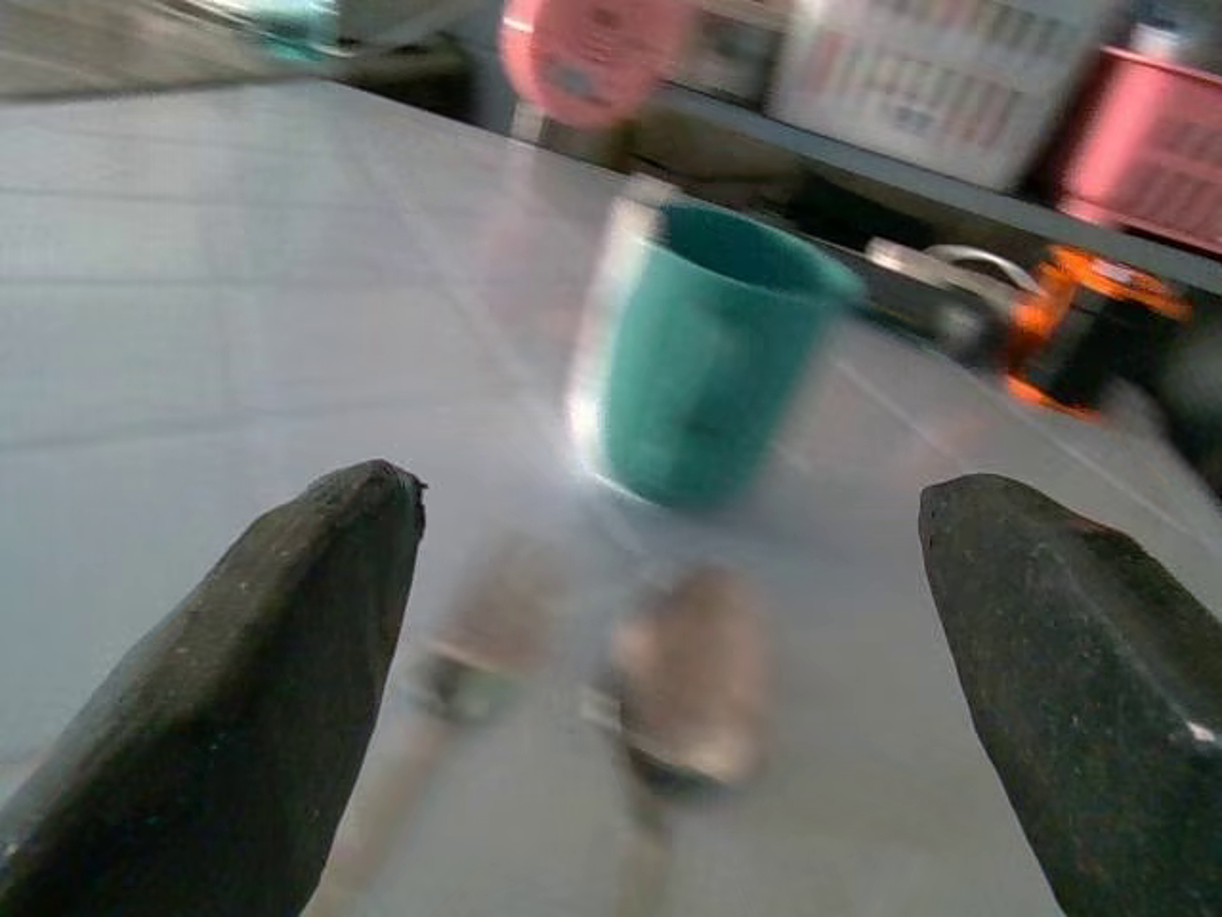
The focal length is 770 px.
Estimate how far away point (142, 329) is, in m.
0.292
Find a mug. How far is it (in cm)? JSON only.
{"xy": [715, 306], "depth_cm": 22.4}
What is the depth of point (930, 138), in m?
0.643
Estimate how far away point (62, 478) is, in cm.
21.8
